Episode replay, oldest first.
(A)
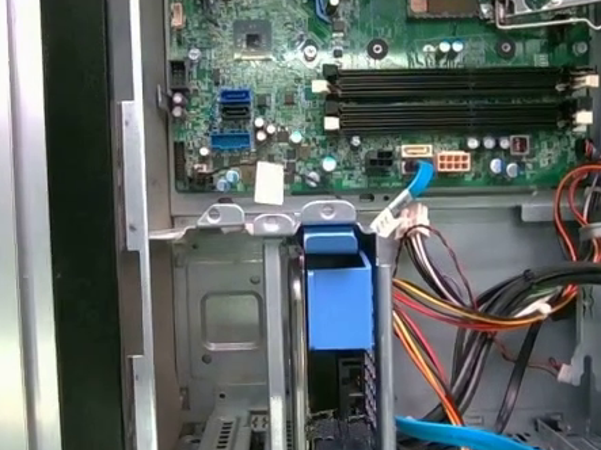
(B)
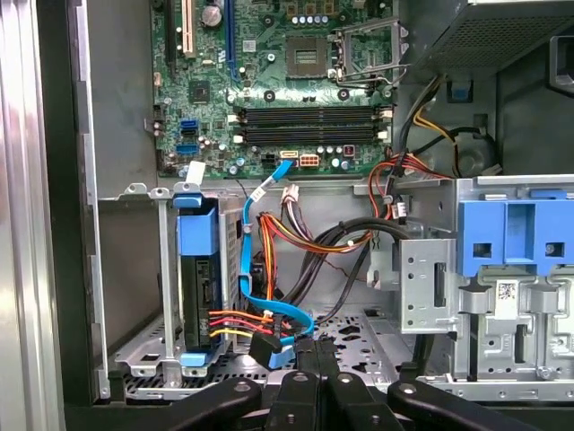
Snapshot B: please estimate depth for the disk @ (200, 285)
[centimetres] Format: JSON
{"answer_cm": 24.0}
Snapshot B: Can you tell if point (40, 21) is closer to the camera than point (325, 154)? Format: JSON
{"answer": true}
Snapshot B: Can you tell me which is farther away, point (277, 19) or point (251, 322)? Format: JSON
{"answer": "point (277, 19)"}
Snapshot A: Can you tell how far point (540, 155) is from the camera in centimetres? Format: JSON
{"answer_cm": 31.9}
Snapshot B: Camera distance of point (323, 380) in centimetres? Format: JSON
{"answer_cm": 12.7}
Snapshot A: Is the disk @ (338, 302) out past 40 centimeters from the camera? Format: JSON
{"answer": false}
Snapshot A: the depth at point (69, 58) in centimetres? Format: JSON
{"answer_cm": 15.5}
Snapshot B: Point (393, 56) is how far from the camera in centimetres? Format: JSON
{"answer_cm": 33.5}
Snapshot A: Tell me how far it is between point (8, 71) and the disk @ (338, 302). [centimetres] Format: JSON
{"answer_cm": 26.9}
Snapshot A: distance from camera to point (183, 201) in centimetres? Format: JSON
{"answer_cm": 31.6}
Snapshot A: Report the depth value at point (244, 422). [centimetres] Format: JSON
{"answer_cm": 31.0}
